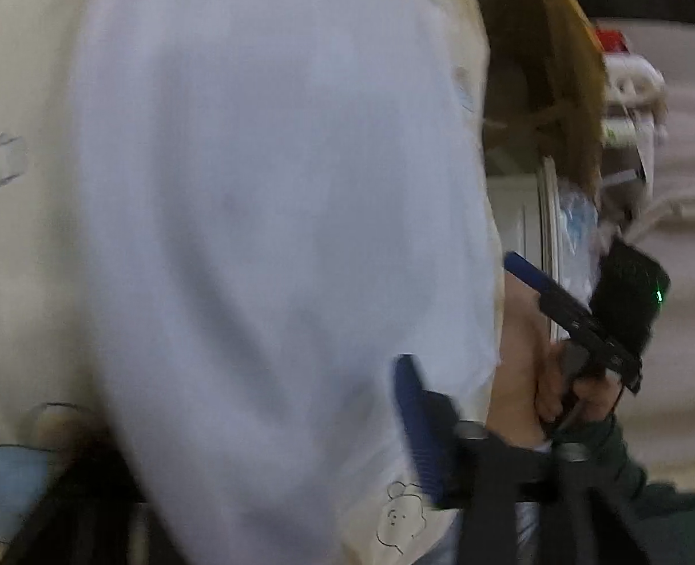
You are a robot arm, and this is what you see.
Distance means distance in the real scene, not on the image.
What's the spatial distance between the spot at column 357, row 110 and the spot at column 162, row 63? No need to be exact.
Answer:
About 0.10 metres.
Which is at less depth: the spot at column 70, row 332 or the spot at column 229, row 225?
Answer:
The spot at column 70, row 332.
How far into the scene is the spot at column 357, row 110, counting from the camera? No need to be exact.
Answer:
About 0.17 metres.
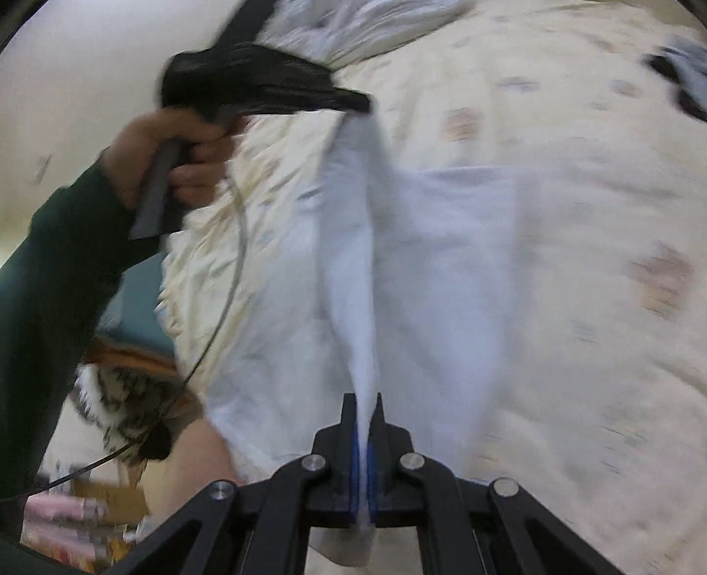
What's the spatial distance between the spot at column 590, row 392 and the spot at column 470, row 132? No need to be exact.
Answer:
About 0.31 metres.
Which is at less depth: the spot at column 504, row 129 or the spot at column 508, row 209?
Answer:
The spot at column 508, row 209.
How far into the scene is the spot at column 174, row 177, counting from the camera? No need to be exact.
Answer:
About 0.15 metres.
